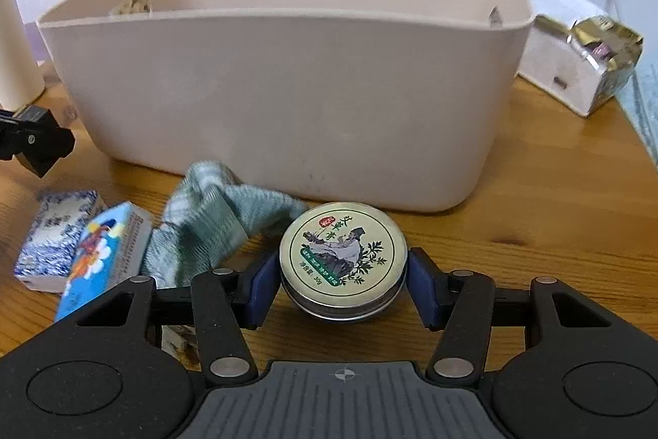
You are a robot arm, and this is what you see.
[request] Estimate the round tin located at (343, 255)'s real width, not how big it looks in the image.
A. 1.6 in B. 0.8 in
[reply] A
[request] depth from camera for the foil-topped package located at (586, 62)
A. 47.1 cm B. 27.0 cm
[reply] B
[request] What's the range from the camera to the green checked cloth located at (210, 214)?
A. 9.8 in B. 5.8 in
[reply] B
